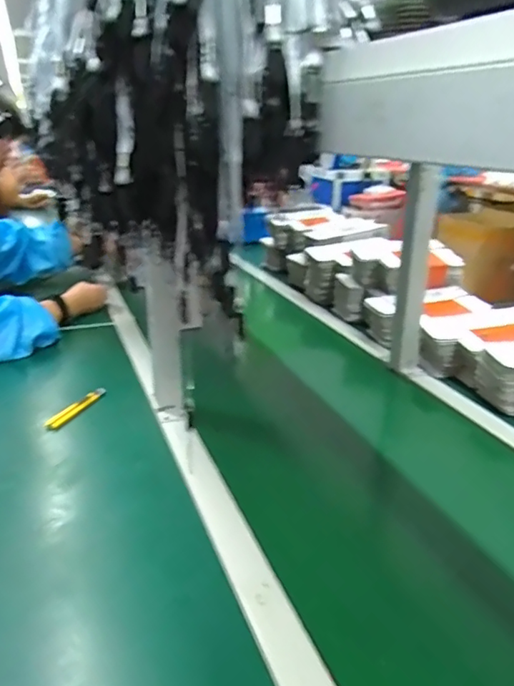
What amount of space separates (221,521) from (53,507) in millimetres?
200

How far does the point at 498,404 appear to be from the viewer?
0.86 metres

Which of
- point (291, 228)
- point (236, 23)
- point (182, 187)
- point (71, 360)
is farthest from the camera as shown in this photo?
point (291, 228)

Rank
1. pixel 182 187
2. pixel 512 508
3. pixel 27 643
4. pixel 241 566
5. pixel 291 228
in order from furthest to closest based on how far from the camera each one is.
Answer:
1. pixel 291 228
2. pixel 512 508
3. pixel 241 566
4. pixel 27 643
5. pixel 182 187

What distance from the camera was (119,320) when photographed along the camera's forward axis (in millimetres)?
1239

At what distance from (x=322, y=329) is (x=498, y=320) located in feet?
1.54

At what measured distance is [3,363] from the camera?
1.02 metres

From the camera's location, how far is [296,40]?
12.61 inches

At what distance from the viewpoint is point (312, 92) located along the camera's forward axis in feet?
1.07

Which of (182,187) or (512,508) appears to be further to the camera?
(512,508)

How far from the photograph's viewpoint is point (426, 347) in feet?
3.20

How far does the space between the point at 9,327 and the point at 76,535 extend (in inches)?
22.31

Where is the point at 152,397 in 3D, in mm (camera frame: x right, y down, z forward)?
(-166, 86, 870)

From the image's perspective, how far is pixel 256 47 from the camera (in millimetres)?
319

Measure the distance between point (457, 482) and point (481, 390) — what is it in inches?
6.95

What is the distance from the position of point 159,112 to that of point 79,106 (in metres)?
0.08

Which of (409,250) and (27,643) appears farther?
(409,250)

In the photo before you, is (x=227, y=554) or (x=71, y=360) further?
(x=71, y=360)

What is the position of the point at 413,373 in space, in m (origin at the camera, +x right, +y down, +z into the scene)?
(0.284, 0.054, 0.986)

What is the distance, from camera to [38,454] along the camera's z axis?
73.2 centimetres

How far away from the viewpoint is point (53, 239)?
1423 mm

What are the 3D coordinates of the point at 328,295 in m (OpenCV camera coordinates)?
(0.176, -0.118, 1.343)

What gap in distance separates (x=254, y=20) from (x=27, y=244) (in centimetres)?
123.0
